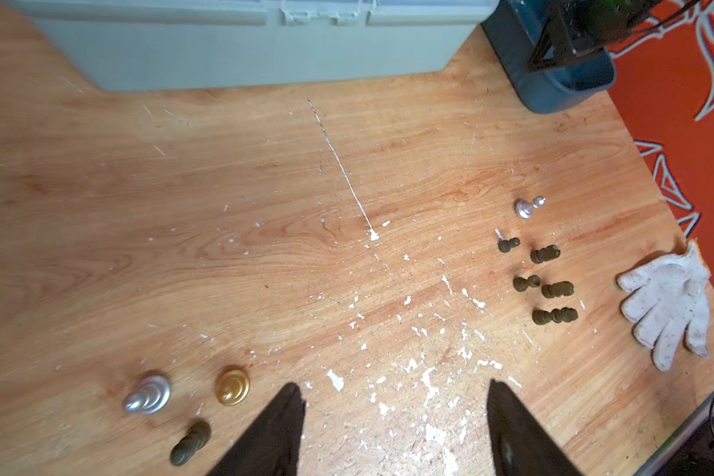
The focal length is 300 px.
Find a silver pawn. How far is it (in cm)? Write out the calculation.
Location: (147, 399)
Edge pixels: (137, 387), (161, 409)
Size in pixels = √((161 − 137)² + (409 − 387)²) = 33 px
Physical size ≈ 2.3 cm
Distance = focal length × physical size / size in pixels = 300 × 2.3 / 33 = 20.9 cm
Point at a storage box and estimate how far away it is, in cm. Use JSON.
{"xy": [144, 32], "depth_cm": 22.9}
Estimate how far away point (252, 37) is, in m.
0.263
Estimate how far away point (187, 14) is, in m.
0.215
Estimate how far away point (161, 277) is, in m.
0.259
